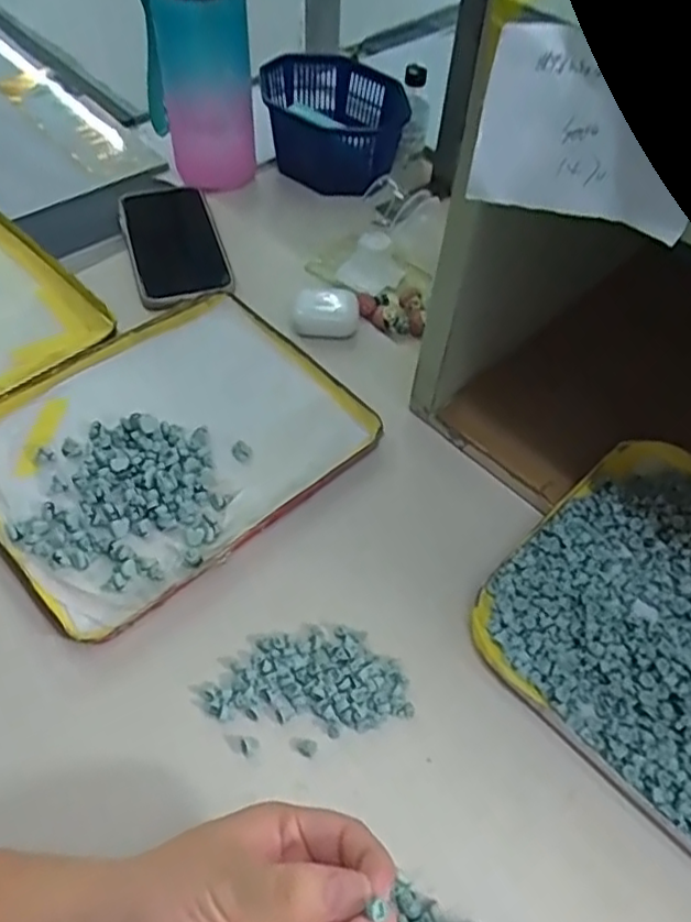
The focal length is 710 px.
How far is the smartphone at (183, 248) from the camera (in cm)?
61.3
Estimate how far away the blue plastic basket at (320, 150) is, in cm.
72.3
